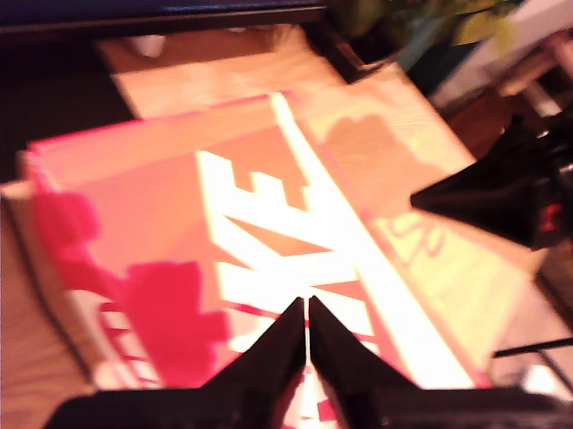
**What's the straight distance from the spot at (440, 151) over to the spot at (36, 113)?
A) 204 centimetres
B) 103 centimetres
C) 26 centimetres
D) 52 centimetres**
D)

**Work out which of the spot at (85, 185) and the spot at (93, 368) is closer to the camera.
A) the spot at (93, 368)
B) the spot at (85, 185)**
B)

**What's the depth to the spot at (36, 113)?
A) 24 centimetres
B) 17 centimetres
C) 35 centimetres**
C)

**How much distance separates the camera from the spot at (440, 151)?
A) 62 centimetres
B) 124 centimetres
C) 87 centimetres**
A)

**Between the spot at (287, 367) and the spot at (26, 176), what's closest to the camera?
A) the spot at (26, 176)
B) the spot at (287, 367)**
B)

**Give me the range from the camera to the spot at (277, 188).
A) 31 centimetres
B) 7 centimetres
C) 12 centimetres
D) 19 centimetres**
A)

